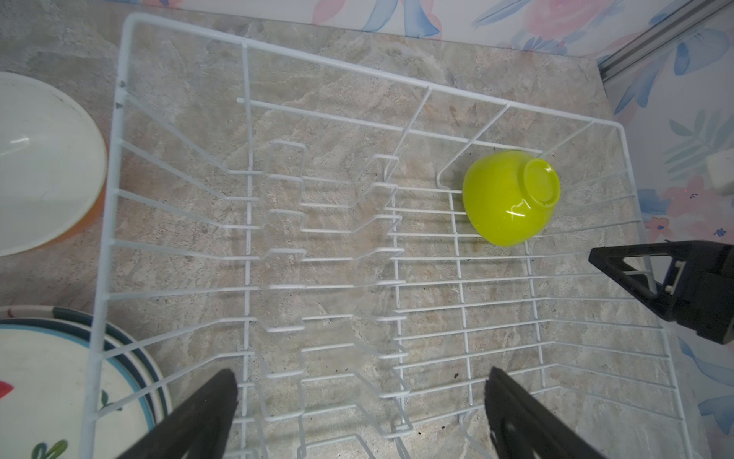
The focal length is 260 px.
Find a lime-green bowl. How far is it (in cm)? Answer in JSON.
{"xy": [505, 199], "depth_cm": 26.7}
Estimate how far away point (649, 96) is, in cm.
49.2
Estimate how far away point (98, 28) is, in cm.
24.5
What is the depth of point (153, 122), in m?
0.247
